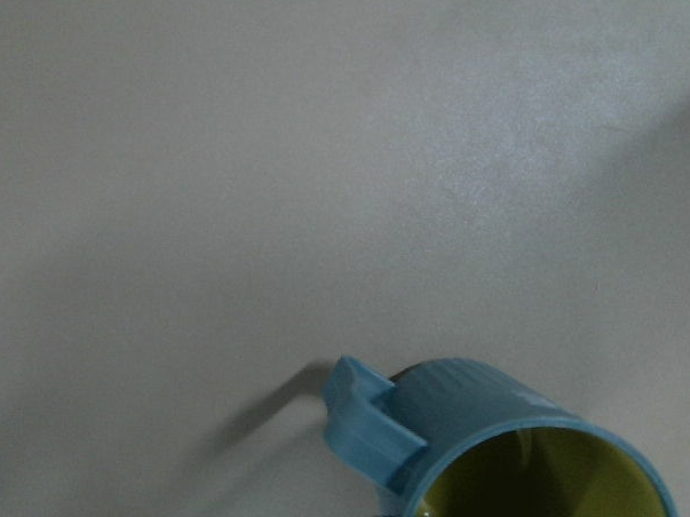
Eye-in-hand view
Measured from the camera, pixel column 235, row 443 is 23 centimetres away.
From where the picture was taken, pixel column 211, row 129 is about 23 centimetres away.
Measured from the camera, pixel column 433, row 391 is 20 centimetres away.
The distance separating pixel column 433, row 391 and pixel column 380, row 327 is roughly 4 centimetres.
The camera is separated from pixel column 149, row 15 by 23 centimetres.
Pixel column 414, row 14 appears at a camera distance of 24 centimetres.
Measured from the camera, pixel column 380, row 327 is 24 centimetres away.
